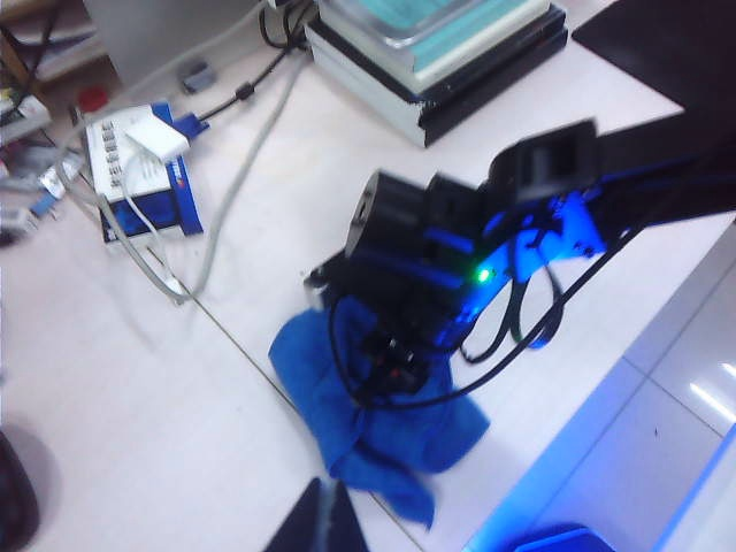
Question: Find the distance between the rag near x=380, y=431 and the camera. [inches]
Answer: 17 inches

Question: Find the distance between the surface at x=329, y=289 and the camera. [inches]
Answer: 17 inches

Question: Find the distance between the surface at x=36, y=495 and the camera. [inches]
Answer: 18 inches

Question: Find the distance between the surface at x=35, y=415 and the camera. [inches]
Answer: 19 inches

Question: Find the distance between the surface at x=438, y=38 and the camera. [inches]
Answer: 24 inches

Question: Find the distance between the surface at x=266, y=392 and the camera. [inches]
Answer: 20 inches

